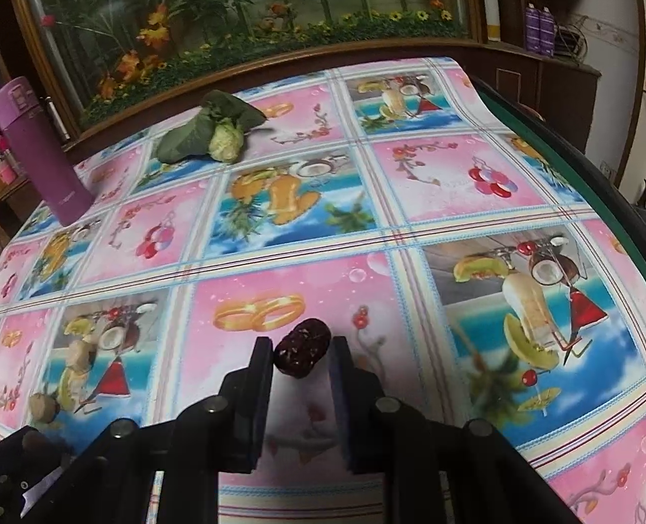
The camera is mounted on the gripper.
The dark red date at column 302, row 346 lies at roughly 126 millimeters from the camera.
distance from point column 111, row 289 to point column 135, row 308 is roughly 44 millimeters
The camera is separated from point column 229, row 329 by 166 millimeters.
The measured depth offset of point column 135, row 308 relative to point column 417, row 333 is 41 millimeters.
